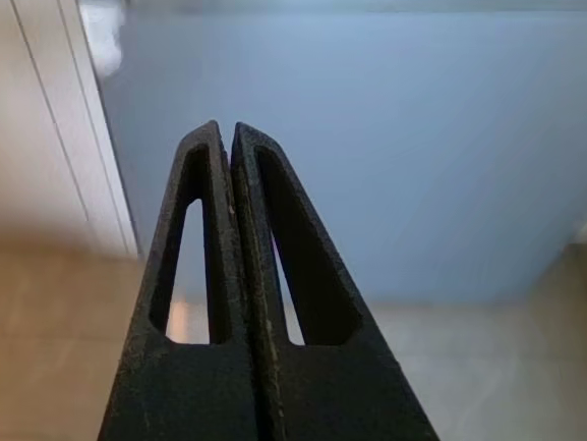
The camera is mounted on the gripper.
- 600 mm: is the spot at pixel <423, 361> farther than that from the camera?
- Yes.
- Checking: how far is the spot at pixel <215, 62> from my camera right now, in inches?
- 25.6 in.
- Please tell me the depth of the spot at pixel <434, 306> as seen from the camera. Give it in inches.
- 46.8 in.
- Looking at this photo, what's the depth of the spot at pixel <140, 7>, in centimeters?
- 57.9 cm.
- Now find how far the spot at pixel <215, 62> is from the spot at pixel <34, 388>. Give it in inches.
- 27.2 in.
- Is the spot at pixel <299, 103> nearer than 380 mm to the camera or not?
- No.
